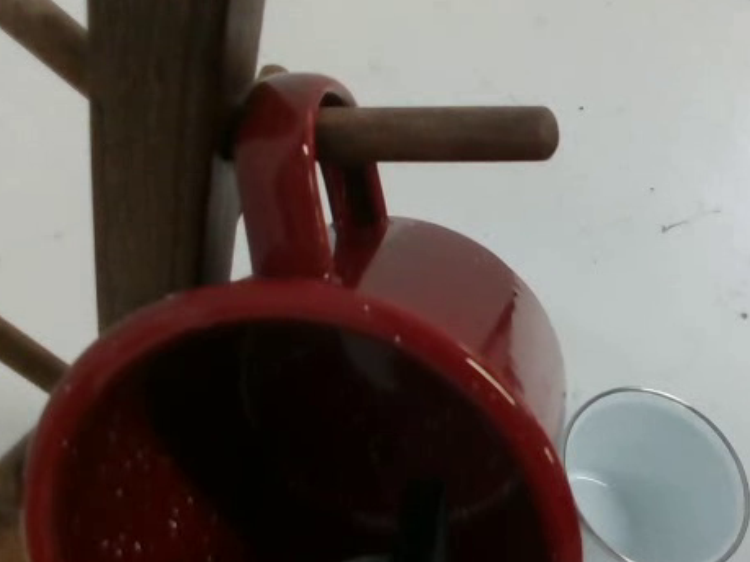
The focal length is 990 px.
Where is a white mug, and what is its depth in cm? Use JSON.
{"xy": [652, 477], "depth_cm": 46.2}
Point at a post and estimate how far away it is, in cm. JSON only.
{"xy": [157, 149], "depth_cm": 17.5}
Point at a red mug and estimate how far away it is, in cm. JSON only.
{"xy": [303, 477], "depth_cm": 24.6}
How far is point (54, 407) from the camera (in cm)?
16.6
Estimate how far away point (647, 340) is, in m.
0.550
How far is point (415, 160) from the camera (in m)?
0.179
